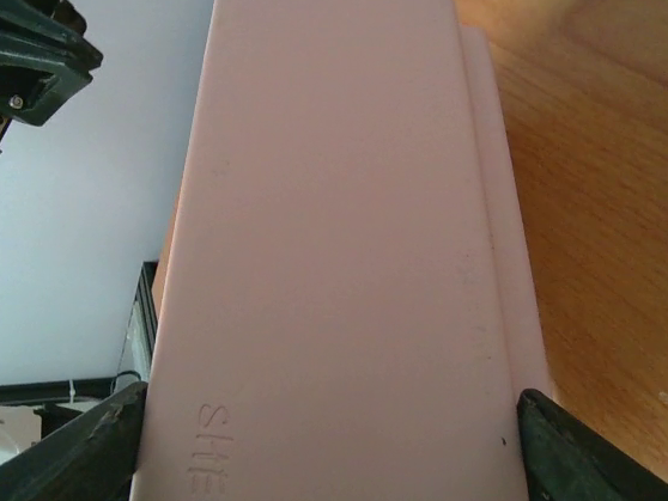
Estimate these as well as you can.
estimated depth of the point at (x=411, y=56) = 120 millimetres
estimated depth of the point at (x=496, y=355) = 93 millimetres
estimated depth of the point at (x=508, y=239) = 113 millimetres
